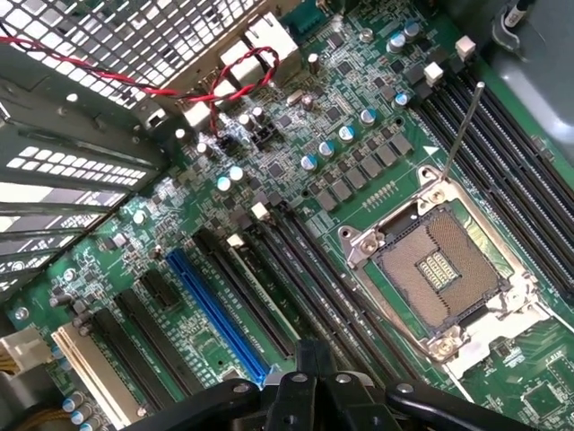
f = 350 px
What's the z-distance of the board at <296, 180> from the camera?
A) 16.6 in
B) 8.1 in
B) 8.1 in
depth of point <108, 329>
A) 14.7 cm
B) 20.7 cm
B) 20.7 cm
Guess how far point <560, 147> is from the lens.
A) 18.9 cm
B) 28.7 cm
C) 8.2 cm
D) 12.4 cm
A) 18.9 cm
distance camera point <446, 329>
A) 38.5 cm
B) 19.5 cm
B) 19.5 cm
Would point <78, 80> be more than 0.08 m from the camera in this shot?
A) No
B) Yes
B) Yes
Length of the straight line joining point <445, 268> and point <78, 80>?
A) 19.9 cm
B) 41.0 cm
A) 19.9 cm
